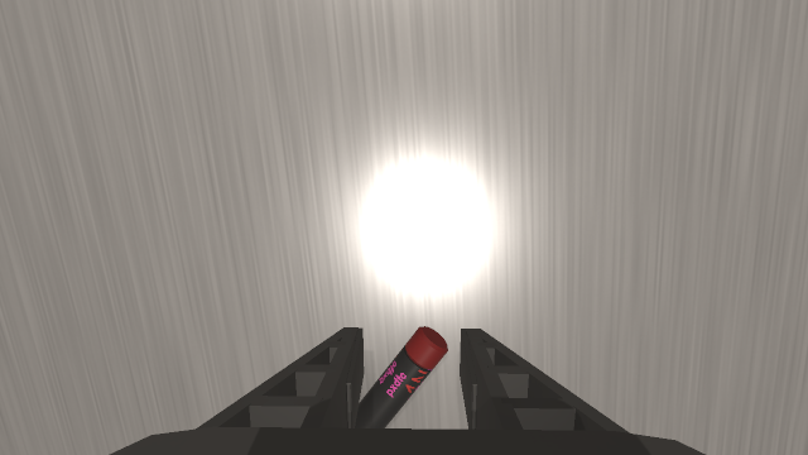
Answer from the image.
> Quick one: gripper-relative move to the marker near (400, 378), all three components?
Left 0.1 inches, down 0.7 inches, forward 0.6 inches
> How far is the spot at (472, 247) from the fingertips, broken down into sideways, up-down and forward-back?
Right 0.8 inches, up 0.9 inches, forward 1.1 inches
> Tell me the gap between the fingertips and the spot at (667, 91).
4.2 inches
> I'm the arm. In my wrist camera, how far is the spot at (796, 218) above or below where I'm pointing?
Up 1.3 inches
> Measure the sideways offset of the spot at (796, 218) from the jaws.
Right 4.7 inches
